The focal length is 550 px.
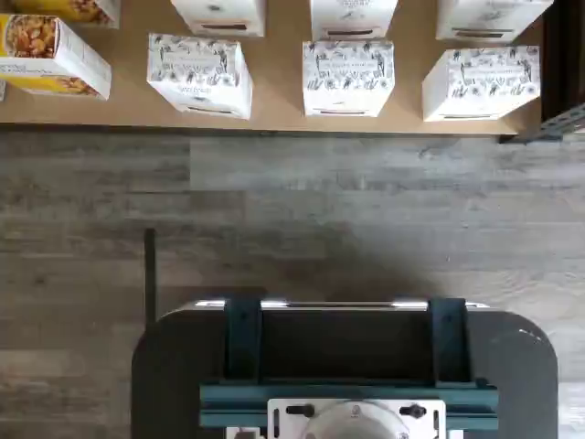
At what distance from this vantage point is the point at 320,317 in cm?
63.1

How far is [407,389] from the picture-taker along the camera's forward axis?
22.23 inches

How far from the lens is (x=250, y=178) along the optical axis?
0.989 m

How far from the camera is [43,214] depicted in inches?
39.36

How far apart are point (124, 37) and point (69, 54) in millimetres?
187

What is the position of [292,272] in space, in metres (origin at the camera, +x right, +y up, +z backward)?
(-0.015, -0.076, -0.985)

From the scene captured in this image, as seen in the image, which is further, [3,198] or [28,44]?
[3,198]

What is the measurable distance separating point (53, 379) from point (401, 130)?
0.755 meters

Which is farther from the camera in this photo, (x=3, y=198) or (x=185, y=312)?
(x=3, y=198)

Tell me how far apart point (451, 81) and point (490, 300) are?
0.425m

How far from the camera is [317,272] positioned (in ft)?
3.228

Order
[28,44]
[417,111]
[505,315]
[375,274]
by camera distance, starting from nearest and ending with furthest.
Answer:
[505,315]
[28,44]
[417,111]
[375,274]

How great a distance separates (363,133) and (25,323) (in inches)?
27.48

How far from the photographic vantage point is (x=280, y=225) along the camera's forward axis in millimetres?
986

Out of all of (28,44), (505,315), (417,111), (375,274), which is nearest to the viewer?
(505,315)

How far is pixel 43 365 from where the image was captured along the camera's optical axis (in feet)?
3.280

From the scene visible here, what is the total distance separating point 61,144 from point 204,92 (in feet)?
1.232

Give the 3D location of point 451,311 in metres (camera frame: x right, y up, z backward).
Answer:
(0.162, -0.088, -0.593)

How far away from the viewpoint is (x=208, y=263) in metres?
0.990

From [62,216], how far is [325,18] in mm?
576

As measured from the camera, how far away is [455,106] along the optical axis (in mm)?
781

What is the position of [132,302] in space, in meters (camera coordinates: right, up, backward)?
(-0.303, -0.130, -0.995)

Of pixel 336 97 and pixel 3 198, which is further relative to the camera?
pixel 3 198
